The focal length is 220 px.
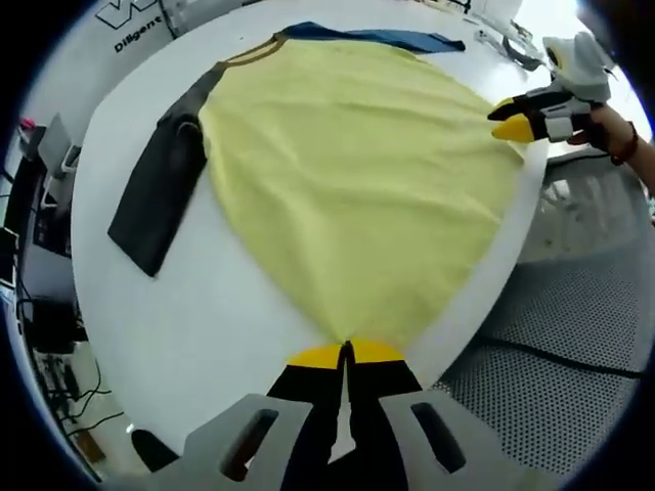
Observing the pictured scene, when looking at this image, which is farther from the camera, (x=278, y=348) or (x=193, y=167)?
(x=193, y=167)

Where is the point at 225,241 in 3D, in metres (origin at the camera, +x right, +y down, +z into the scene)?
(-0.082, -0.003, 0.152)

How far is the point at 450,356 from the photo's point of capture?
0.131 metres

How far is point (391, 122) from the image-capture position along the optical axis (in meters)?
0.180

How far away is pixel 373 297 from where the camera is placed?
0.141 metres

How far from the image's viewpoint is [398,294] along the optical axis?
14.1 centimetres

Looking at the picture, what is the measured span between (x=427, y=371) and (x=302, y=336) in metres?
0.095

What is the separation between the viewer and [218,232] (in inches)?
6.05

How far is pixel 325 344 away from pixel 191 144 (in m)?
0.198

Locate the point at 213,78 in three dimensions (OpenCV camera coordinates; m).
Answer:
(-0.172, -0.241, 0.206)

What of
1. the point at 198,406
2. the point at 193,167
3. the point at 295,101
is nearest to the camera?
the point at 198,406

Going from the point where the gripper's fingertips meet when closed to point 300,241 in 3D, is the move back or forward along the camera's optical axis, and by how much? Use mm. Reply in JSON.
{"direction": "forward", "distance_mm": 24}

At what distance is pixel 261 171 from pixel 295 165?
0.028 metres

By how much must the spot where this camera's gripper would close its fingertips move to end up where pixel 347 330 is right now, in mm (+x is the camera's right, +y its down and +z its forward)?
(12, 5, 11)

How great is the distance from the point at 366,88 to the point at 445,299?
0.226 meters

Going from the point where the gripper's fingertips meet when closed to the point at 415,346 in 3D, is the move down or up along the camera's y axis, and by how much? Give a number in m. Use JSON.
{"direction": "down", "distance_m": 0.020}

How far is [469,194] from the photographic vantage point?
162 mm

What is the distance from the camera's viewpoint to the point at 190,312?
13.7 cm

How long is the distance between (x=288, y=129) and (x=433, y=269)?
0.558 feet

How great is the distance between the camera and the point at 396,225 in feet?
0.503

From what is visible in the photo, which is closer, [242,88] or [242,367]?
[242,367]

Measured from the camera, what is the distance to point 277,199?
156 mm

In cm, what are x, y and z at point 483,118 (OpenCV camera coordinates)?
(19.4, -16.5, 19.3)

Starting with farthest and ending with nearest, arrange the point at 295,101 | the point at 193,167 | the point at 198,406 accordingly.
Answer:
1. the point at 295,101
2. the point at 193,167
3. the point at 198,406

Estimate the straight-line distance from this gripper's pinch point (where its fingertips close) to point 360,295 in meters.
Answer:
0.032

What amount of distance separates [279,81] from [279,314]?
250mm
